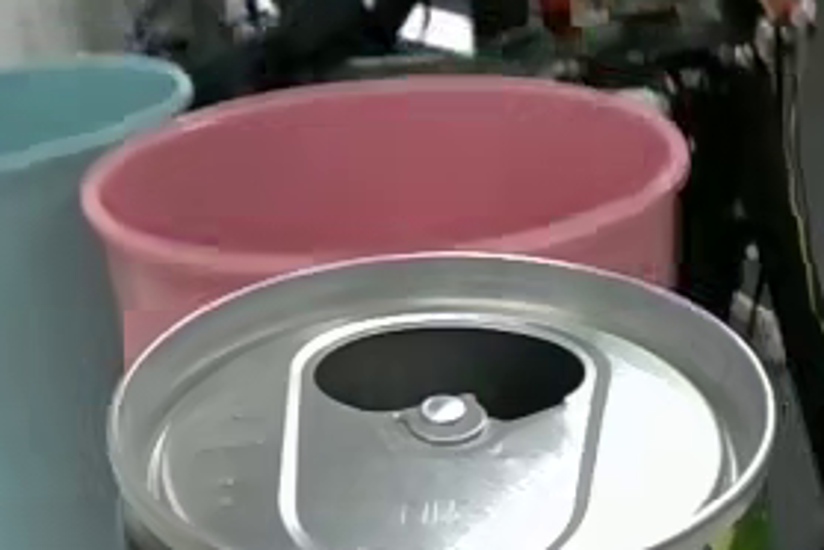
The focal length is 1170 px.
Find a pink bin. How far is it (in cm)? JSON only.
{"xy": [500, 140], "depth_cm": 38.5}
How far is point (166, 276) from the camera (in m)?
0.27
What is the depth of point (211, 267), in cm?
25.6
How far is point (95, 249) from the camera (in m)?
0.37
